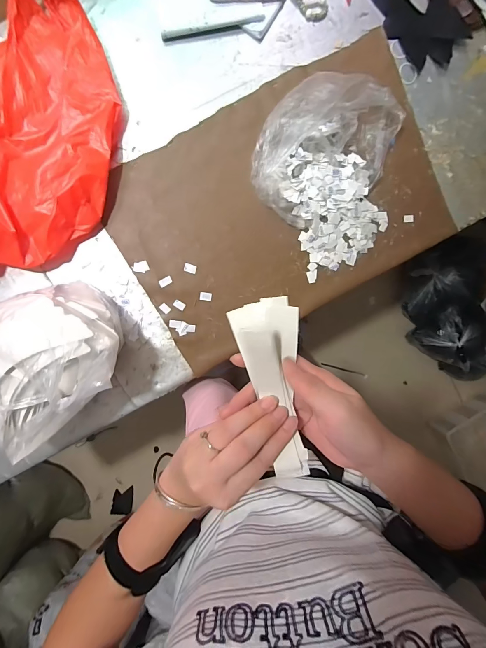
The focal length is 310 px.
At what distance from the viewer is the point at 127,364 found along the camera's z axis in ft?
2.181

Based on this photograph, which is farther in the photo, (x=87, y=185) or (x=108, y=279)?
(x=108, y=279)

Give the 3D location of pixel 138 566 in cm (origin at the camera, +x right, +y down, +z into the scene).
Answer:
(-10.5, 24.3, 31.3)

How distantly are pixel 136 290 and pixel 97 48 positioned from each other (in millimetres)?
460

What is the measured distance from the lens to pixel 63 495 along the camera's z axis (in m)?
1.280

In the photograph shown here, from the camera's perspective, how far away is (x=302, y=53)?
667mm

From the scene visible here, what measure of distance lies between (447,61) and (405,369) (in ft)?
3.955

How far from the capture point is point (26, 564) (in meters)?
1.225

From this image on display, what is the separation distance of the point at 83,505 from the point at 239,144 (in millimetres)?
1542

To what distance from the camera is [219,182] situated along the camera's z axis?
2.171 ft

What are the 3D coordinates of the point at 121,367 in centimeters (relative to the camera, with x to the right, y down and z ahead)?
(-25.9, 9.2, 66.4)

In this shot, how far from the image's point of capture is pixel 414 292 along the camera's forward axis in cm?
146.7

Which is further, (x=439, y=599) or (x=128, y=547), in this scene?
(x=128, y=547)

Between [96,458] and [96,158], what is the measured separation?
4.183 feet

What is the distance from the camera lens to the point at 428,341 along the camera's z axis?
4.532 feet

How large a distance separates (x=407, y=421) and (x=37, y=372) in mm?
1723

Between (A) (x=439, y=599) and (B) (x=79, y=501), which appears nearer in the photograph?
(A) (x=439, y=599)

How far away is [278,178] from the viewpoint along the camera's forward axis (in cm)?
65.9

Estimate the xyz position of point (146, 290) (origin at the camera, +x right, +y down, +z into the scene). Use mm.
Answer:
(-204, -72, 660)

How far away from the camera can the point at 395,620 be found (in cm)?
21.4

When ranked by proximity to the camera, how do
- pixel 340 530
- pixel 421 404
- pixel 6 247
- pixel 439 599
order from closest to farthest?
pixel 439 599 → pixel 340 530 → pixel 6 247 → pixel 421 404

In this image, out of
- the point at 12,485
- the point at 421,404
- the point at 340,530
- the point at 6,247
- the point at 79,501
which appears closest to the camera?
the point at 340,530

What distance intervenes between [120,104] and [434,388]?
66.53 inches
